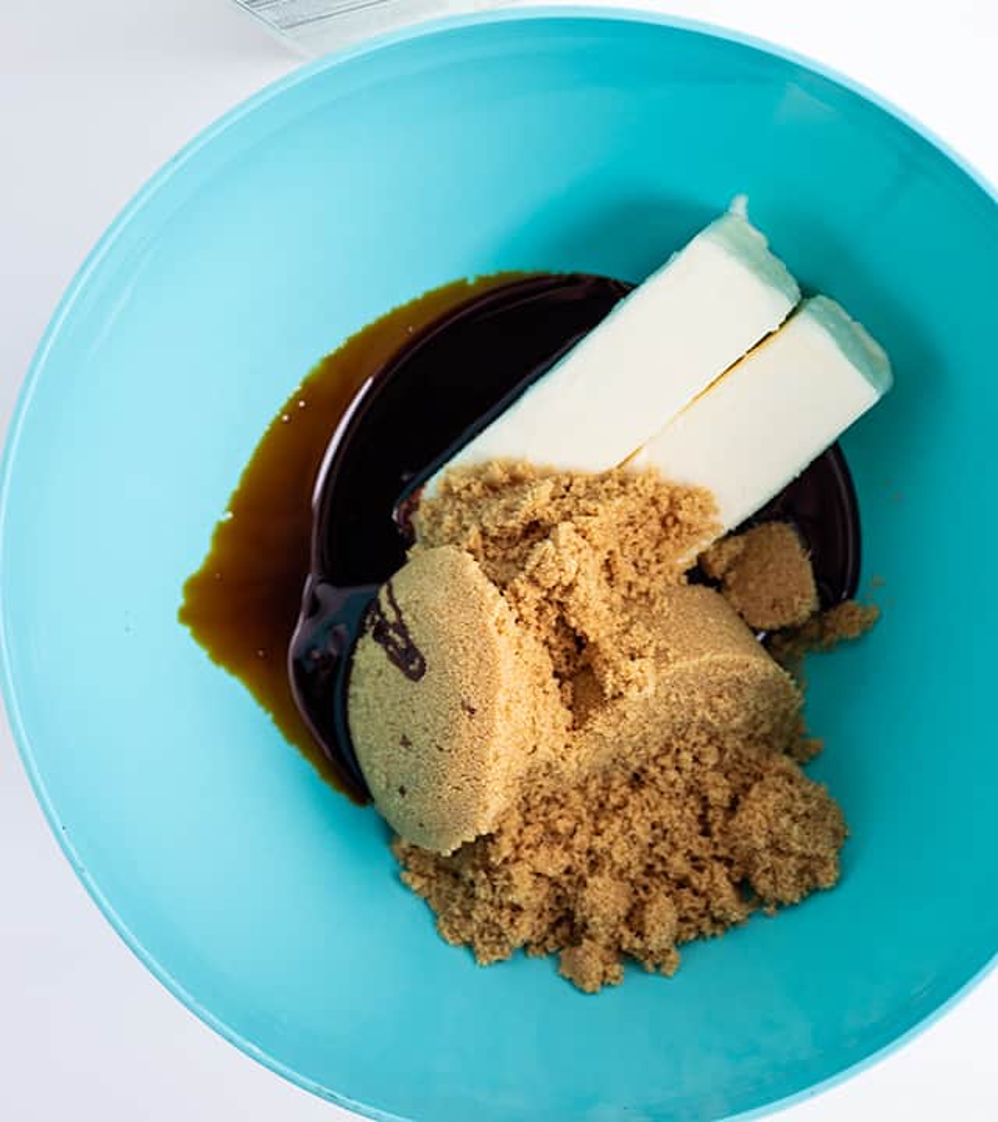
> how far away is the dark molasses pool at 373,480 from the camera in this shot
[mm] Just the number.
474
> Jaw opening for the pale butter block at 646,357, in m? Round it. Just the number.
0.03
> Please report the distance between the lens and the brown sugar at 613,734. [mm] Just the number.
428
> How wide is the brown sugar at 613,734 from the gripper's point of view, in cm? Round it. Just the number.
14
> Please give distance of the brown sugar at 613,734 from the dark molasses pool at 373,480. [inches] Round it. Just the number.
4
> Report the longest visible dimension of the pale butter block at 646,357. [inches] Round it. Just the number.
4
